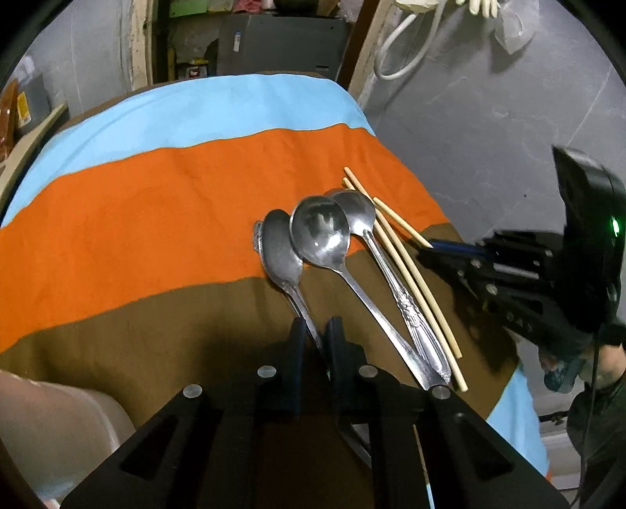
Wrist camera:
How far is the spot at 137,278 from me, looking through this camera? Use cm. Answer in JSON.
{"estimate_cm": 11.7}
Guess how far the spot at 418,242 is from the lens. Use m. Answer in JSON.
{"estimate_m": 0.181}
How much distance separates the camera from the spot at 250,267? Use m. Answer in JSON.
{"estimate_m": 0.140}
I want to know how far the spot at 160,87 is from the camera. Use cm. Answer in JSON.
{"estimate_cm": 20.7}
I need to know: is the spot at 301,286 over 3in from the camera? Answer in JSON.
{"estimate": true}
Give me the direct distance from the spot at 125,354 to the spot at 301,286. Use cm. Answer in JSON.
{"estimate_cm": 11.2}
